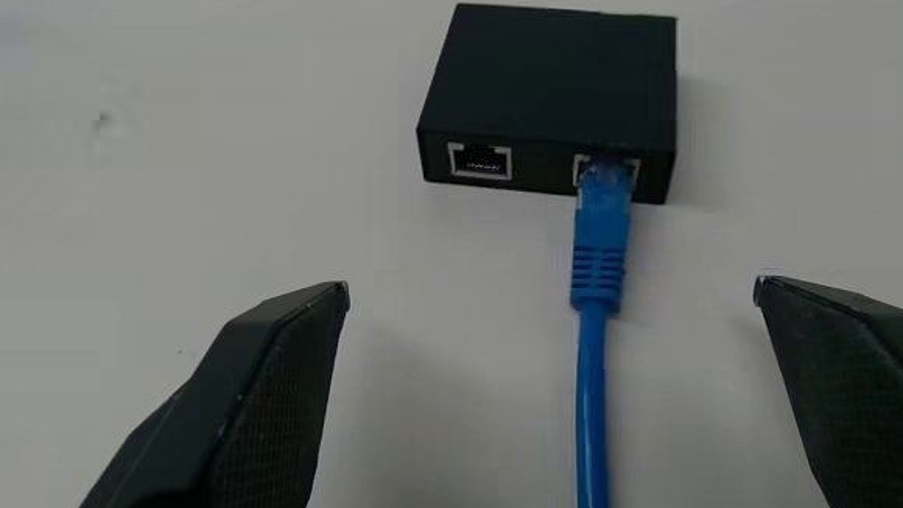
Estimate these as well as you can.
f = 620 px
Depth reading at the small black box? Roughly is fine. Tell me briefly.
136 millimetres from the camera.
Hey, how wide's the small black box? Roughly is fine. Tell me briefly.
About 54 millimetres.
